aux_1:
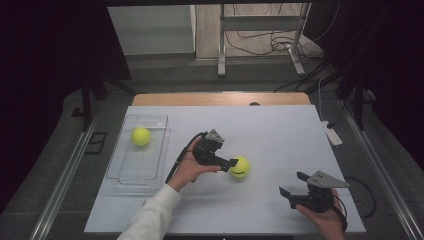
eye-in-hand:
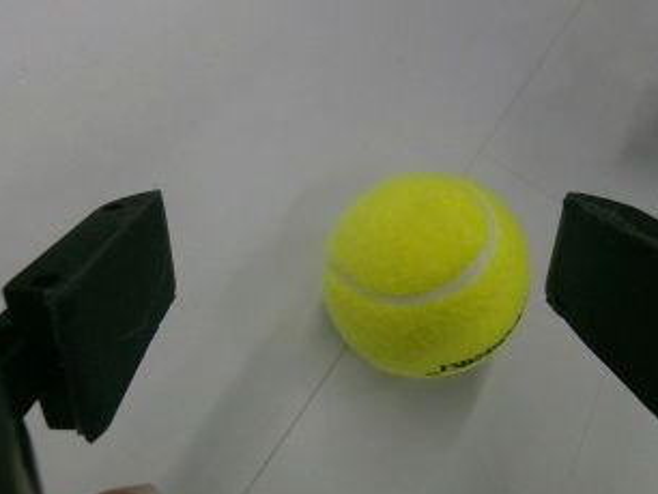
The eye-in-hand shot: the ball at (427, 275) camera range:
12 cm
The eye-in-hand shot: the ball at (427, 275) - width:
6 cm
